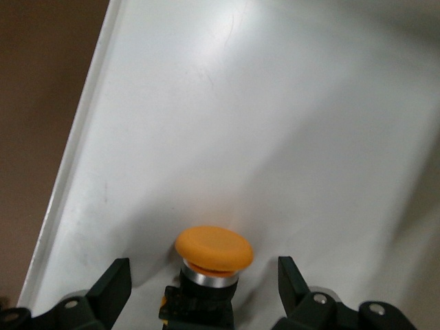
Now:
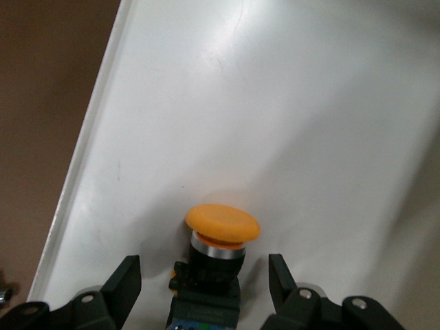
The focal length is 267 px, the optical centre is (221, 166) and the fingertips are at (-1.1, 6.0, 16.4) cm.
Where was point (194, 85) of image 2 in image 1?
[183, 101]
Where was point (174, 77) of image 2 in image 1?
[163, 93]
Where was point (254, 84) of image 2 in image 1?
[246, 100]
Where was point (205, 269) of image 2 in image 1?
[197, 298]
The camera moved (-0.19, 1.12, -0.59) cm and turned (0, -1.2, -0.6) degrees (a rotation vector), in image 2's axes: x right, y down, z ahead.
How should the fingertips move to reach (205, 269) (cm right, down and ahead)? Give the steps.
In image 1: (197, 298)
Lens distortion: small
Without the rotation = (197, 298) rotated by (0, 1.2, 0.6) degrees = (201, 298)
Parallax in y = 298 - 269 = 29 px
Pixels from centre = 298 - 166 = 132 px
Depth = (focal length * move down - pixels from centre * move ahead) / parallax = (267 * 1.12 - 132 * (-0.59)) / 29 = (299.04 - (-77.88)) / 29 = 376.92 / 29 = 13.0 cm
Right of the camera = (x - centre x) * depth / focal length = (205 - 221) * 13.0 / 267 = -0.8 cm
Down from the camera = (y - centre y) * depth / focal length = (269 - 166) * 13.0 / 267 = 5.0 cm
Offset = (right, down, depth) - fingertips = (-0.8, 5.0, 13.0) - (-1.1, 6.0, 16.4) = (0.3, -1.0, -3.4) cm
Is that point where the fingertips would close? maybe
